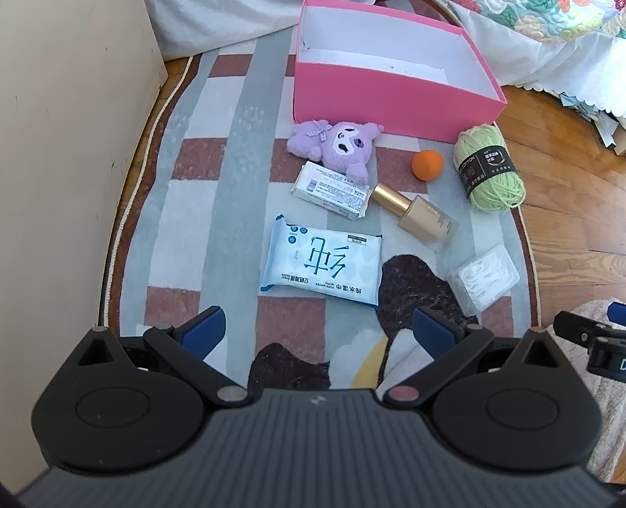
1. Reading the photo as a north-up map, which of the blue wipes pack or the orange sponge would you reach first when walking in from its northern edge?
the orange sponge
2. If the small white packet near (333, 190) were packed so it is in the same image column as the green yarn ball, would that mean pushing it right?
yes
3. In which direction, rightward or leftward from the camera, would a sideways sweep of the foundation bottle near (418, 215) bring it into contact with the blue wipes pack?
leftward
